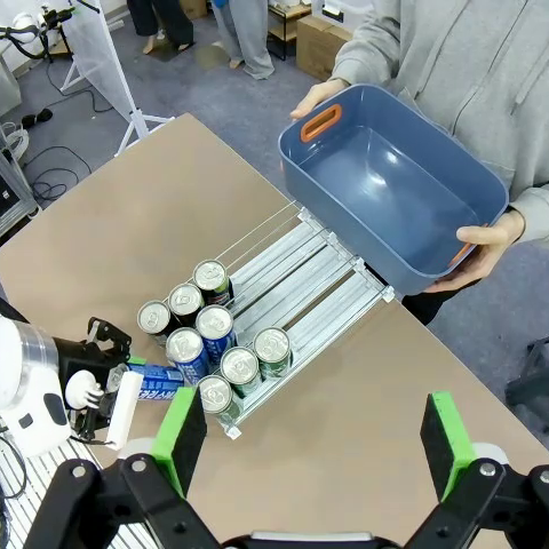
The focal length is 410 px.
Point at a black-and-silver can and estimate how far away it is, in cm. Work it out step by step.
Pixel: (273, 349)
Edges: (255, 352), (291, 352)
Size in pixels = 291 - 255 = 36 px
Real size ~ 4.8 cm
Distance from the camera = focal length * real size / size in pixels = 410 * 4.8 / 36 = 54.7 cm
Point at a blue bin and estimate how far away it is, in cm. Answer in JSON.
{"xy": [380, 174], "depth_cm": 61.6}
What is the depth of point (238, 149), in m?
2.003
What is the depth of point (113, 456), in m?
0.608
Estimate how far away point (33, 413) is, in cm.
29.8
